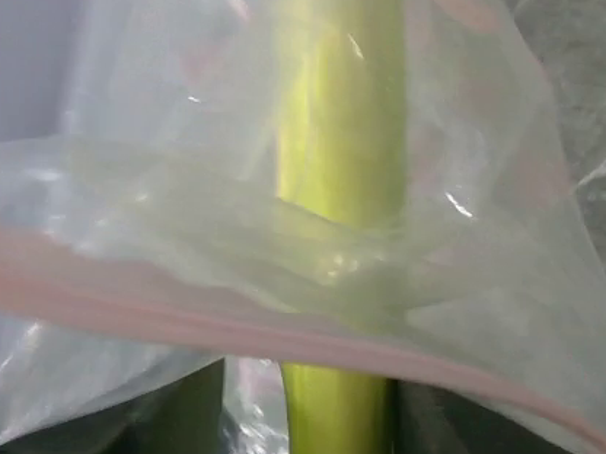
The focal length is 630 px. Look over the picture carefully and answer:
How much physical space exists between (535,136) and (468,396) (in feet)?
0.543

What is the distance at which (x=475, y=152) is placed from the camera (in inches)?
9.79

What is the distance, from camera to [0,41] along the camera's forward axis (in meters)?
0.472

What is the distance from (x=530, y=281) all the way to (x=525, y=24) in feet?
0.328

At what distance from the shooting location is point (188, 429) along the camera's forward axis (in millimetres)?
112

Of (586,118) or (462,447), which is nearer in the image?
(462,447)

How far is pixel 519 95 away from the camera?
0.801 ft

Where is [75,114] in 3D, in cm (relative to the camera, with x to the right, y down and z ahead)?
(-18.3, -9.0, 52.2)

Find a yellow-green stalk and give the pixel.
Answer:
(341, 108)

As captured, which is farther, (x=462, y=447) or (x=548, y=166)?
(x=548, y=166)

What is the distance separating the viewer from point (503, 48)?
250 mm

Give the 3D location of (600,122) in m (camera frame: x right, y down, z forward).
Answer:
(0.106, -0.037, 0.223)

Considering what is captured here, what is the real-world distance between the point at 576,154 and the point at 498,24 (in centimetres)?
6.4

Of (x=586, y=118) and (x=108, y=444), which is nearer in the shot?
(x=108, y=444)

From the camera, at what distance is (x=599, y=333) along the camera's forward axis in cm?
21.8

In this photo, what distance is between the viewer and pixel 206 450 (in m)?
0.127

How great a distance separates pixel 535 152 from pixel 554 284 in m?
0.051

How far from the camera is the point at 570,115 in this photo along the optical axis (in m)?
0.231
